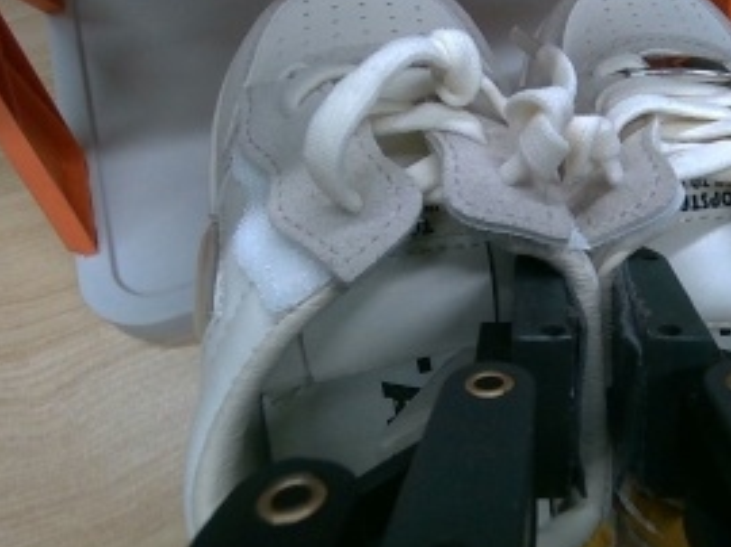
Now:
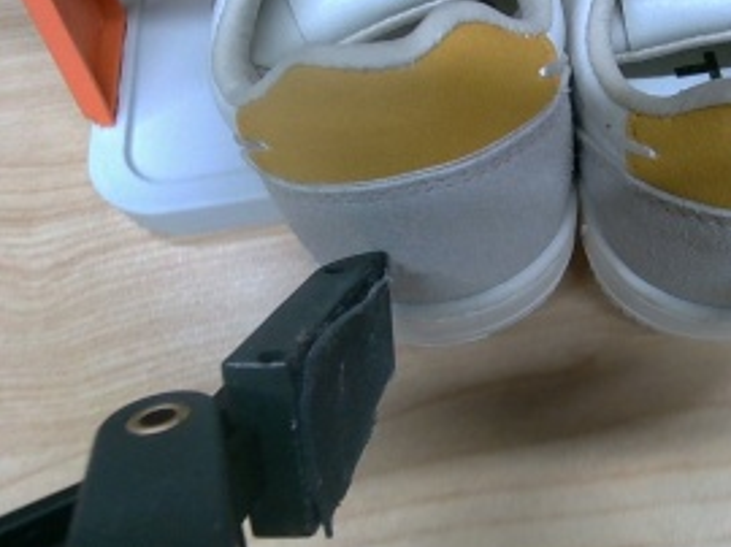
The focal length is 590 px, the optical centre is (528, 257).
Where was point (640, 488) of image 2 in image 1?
hidden
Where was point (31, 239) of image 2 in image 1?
[28, 370]
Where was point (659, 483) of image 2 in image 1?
hidden
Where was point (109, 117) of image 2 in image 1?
[92, 245]
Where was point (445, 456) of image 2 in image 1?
hidden
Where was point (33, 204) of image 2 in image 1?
[22, 338]
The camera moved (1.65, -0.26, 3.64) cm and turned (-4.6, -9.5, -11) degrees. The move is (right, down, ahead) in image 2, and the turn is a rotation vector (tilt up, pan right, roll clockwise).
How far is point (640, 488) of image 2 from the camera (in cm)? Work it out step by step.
Same point in image 1: hidden, so can't triangulate
Depth by eye ≈ 13.5 cm
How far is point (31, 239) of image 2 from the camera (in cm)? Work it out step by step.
Same point in image 1: (28, 370)
Lens distortion: small
With the camera's turn undone = (28, 370) rotated by (4.6, 9.5, 11) degrees = (172, 235)
Shift in x = 172 − 31 = 141 px
Pixels from centre = 172 − 528 = -356 px
Depth = (focal length × move right − pixels from centre × move ahead) ÷ shift = (590 × 1.65 − (-356) × 3.64) ÷ 141 = (973.5 − (-1295.84)) ÷ 141 = 2269.34 ÷ 141 = 16.1 cm
